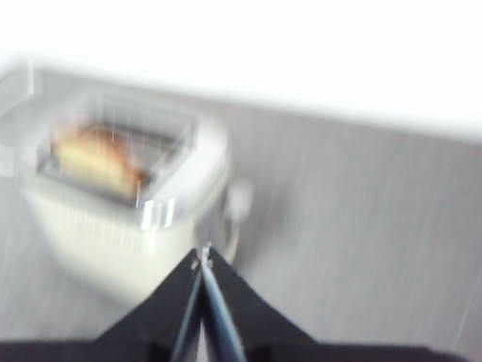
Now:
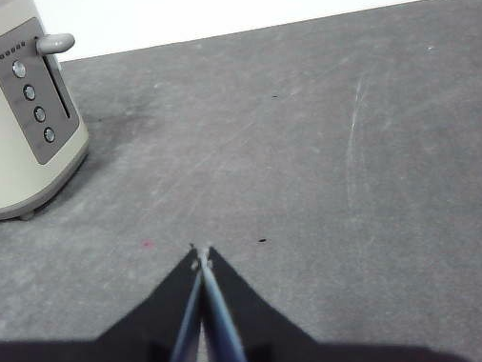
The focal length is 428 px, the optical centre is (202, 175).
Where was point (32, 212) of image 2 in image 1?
hidden
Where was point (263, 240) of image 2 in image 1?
out of view
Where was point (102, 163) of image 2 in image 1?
[245, 265]
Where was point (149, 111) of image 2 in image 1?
[289, 211]
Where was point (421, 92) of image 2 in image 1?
out of view
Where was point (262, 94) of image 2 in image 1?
[394, 236]
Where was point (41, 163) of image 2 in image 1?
hidden
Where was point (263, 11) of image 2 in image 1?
[422, 112]
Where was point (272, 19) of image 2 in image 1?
[430, 120]
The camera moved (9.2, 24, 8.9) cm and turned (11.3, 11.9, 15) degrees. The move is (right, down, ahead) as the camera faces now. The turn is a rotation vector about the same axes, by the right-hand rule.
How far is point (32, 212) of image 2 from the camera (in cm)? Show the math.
In image 1: hidden, so can't triangulate
Estimated depth ≈ 39.3 cm
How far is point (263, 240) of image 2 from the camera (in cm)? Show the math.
In image 1: out of view, so can't triangulate
Estimated depth ≈ 30.6 cm
